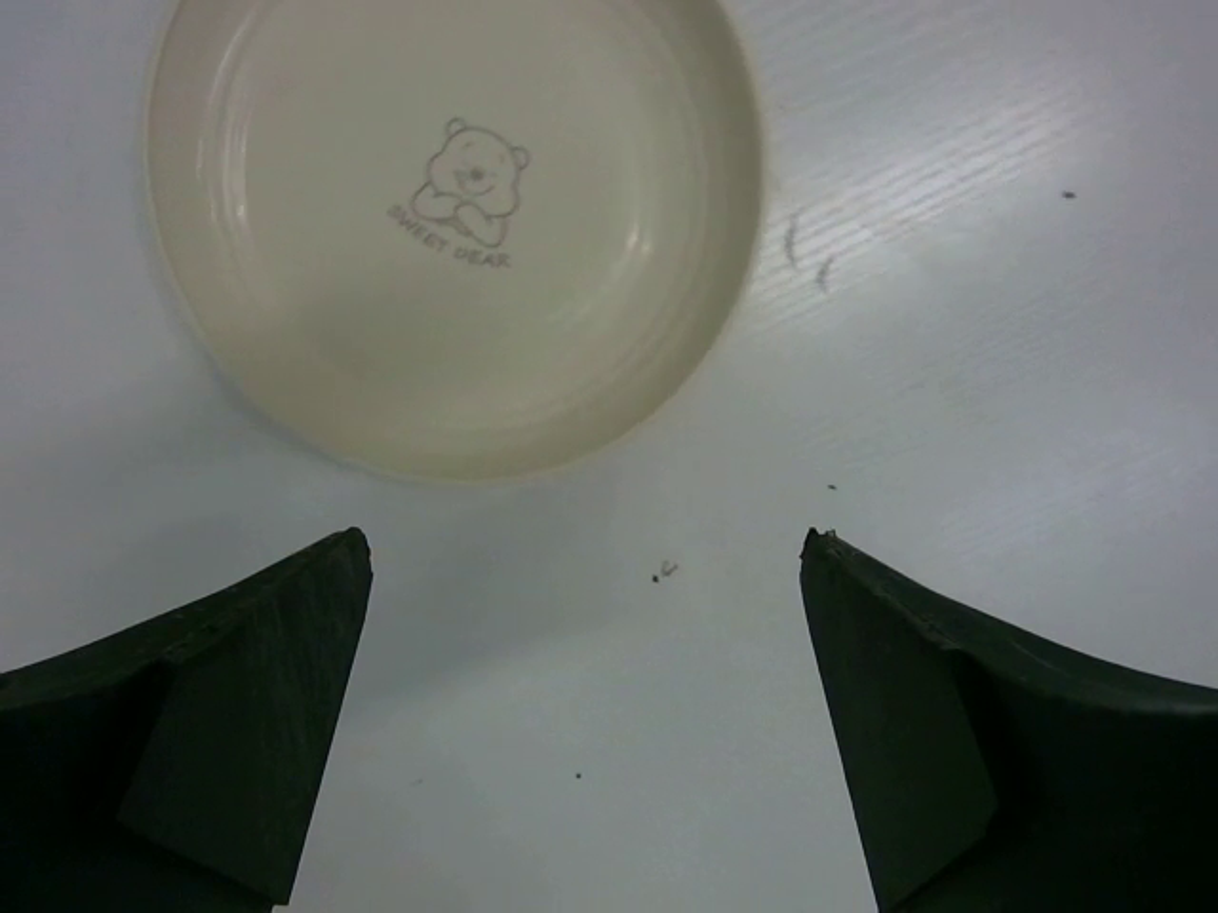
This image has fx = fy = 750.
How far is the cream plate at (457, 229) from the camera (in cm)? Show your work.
Actual span ≈ 19.7 cm
Edge pixels: (162, 239), (756, 239)
Apparent span = 756 - 162 = 594 px
Depth = focal length * actual span / apparent span = 750 * 19.7 / 594 = 24.9 cm
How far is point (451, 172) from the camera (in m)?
0.255
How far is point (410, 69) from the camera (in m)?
0.247
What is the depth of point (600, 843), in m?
0.313
